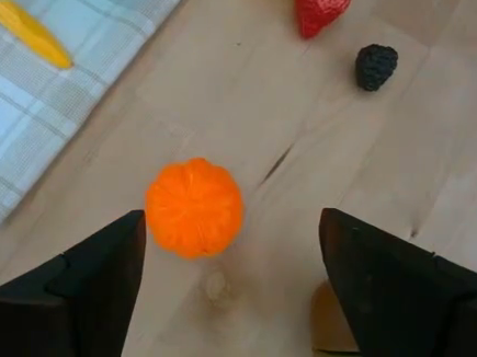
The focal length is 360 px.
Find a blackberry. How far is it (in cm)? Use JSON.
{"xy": [375, 66], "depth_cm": 20.7}
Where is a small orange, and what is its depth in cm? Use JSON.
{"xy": [193, 207], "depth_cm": 16.5}
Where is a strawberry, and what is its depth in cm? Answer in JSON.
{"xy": [320, 1], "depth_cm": 20.8}
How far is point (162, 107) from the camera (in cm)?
21.0
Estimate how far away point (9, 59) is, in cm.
20.8
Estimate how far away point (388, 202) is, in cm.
20.5
